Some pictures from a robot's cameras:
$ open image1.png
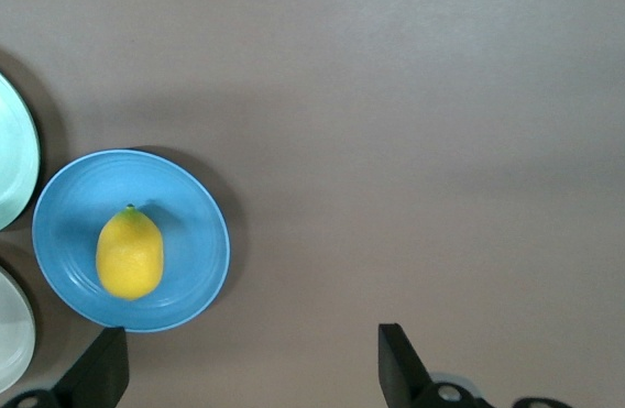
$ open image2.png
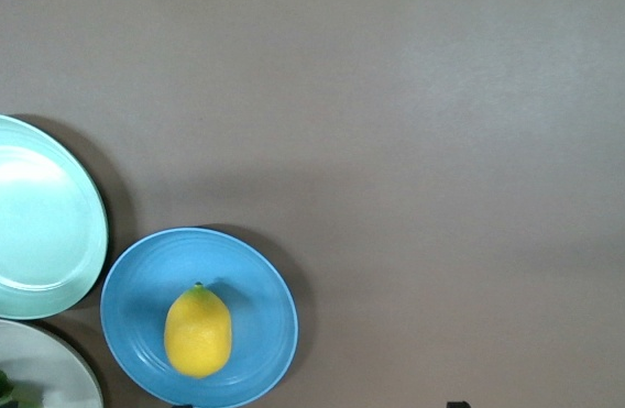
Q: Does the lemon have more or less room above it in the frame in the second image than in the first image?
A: More
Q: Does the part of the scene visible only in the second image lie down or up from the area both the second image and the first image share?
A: Up
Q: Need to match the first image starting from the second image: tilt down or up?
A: Down
